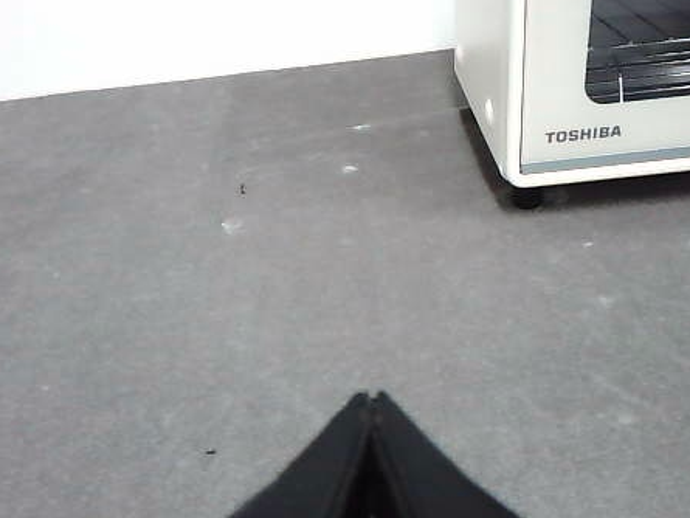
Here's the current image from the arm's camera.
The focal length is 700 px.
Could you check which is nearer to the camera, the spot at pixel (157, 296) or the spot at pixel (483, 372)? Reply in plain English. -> Between the spot at pixel (157, 296) and the spot at pixel (483, 372), the one closer to the camera is the spot at pixel (483, 372).
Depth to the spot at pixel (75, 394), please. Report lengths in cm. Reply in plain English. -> The estimated depth of the spot at pixel (75, 394) from the camera is 32.8 centimetres.
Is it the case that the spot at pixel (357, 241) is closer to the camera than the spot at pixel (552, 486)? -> no
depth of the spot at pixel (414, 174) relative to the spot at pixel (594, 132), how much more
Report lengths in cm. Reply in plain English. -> Depth-wise, the spot at pixel (414, 174) exceeds the spot at pixel (594, 132) by 10.0 centimetres.
